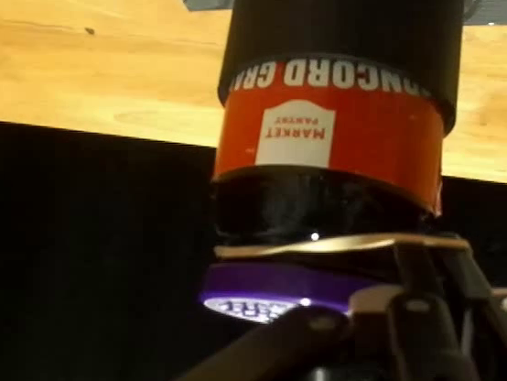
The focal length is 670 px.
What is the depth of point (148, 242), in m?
0.73
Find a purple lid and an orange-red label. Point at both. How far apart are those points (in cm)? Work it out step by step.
Purple lid: pixel (253, 290), depth ≈ 17.9 cm
Orange-red label: pixel (329, 114), depth ≈ 18.5 cm
Offset across the image ≈ 5.2 cm
Depth offset = 18.5 - 17.9 = 0.6 cm
Distance = sqrt(offset across the image^2 + depth offset^2) = sqrt(5.2^2 + 0.6^2) = 5.2 cm
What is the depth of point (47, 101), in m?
0.44
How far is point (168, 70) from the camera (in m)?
0.37
